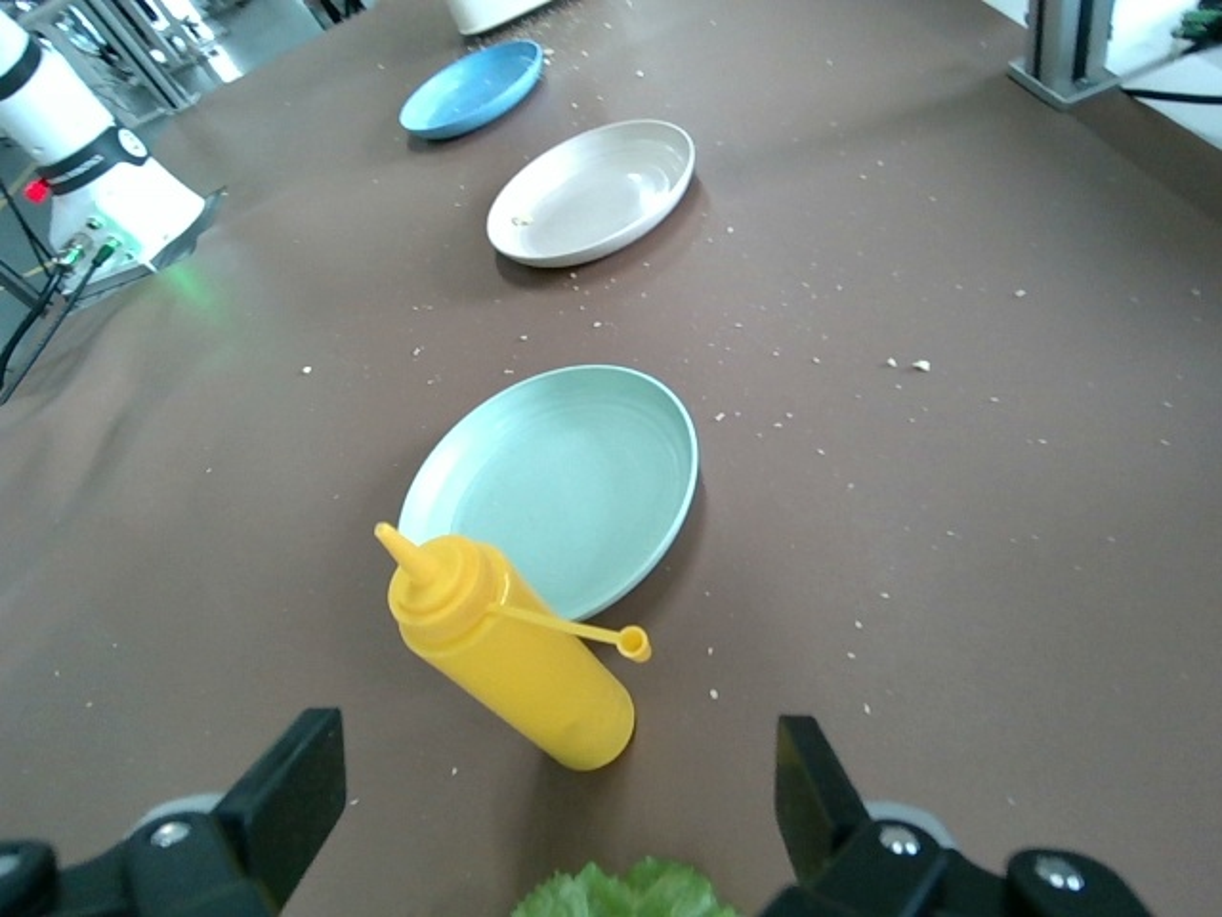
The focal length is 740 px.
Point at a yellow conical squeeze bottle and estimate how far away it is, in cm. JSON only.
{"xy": [537, 677], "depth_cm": 28.9}
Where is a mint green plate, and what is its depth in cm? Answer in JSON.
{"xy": [566, 472], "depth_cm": 48.2}
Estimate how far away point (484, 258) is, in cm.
69.8
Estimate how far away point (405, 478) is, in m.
0.543
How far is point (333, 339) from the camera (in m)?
0.708
